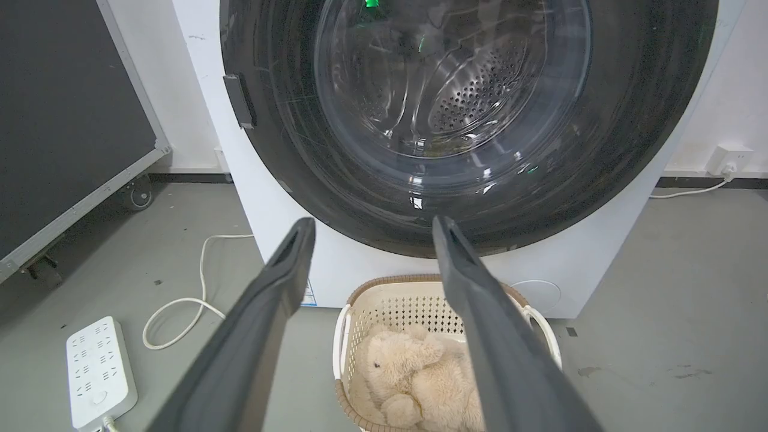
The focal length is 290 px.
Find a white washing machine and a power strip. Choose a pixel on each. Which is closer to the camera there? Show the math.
White washing machine: pixel (486, 111), depth ~ 39.0 cm
Power strip: pixel (102, 387), depth ~ 50.2 cm
Depths: 39.0 < 50.2
Closer: white washing machine
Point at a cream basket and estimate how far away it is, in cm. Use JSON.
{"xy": [396, 300], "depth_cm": 53.4}
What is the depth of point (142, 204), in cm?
101.6
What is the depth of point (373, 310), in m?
0.529
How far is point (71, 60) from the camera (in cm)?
70.8
